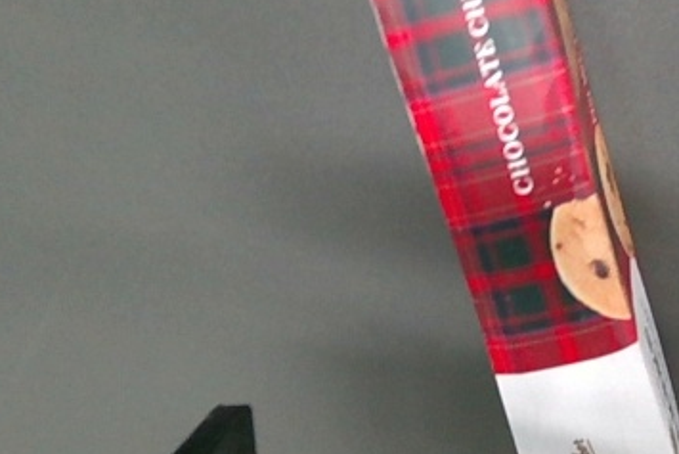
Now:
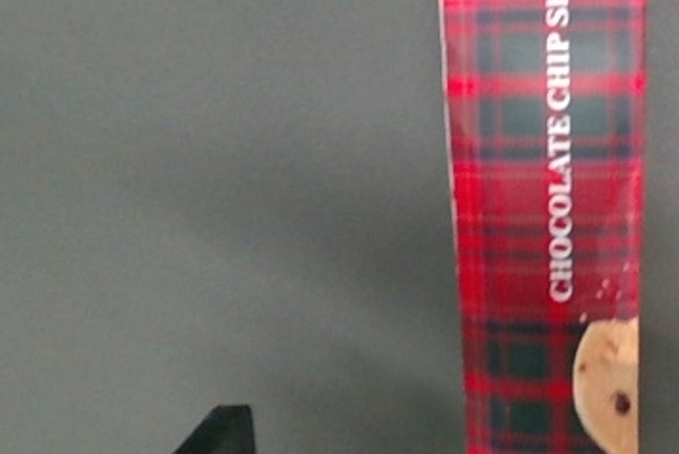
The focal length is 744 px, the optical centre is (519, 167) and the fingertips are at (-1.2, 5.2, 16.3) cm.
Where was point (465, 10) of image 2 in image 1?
out of view
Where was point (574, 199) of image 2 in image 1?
[514, 107]
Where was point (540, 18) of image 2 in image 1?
out of view
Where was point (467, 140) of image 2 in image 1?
[414, 82]
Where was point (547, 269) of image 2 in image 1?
[507, 170]
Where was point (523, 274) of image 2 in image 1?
[489, 180]
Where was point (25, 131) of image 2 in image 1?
[65, 189]
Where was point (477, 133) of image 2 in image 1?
[420, 74]
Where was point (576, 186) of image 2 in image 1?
[513, 95]
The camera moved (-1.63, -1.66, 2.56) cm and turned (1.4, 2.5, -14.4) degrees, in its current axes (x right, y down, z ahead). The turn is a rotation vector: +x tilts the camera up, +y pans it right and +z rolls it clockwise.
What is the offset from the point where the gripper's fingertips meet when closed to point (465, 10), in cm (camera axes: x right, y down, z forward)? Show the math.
Match in image 1: out of view, so can't triangulate
Depth ≈ 17.7 cm
Right of the camera = (x − centre x) × depth ÷ focal length = (465 − 519) × 17.7 ÷ 744 = -1.3 cm
Down from the camera = (y − centre y) × depth ÷ focal length = (10 − 167) × 17.7 ÷ 744 = -3.7 cm
From the fingertips = (right, down, depth) − fingertips = (-1.3, -3.7, 17.7) − (-1.2, 5.2, 16.3) = (-0.1, -8.9, 1.4) cm
Between the fingers? no
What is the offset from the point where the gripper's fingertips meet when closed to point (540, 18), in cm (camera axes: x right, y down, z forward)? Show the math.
Match in image 1: out of view, so can't triangulate
Depth ≈ 17.5 cm
Right of the camera = (x − centre x) × depth ÷ focal length = (540 − 519) × 17.5 ÷ 744 = 0.5 cm
Down from the camera = (y − centre y) × depth ÷ focal length = (18 − 167) × 17.5 ÷ 744 = -3.5 cm
From the fingertips = (right, down, depth) − fingertips = (0.5, -3.5, 17.5) − (-1.2, 5.2, 16.3) = (1.7, -8.7, 1.2) cm
Between the fingers? no
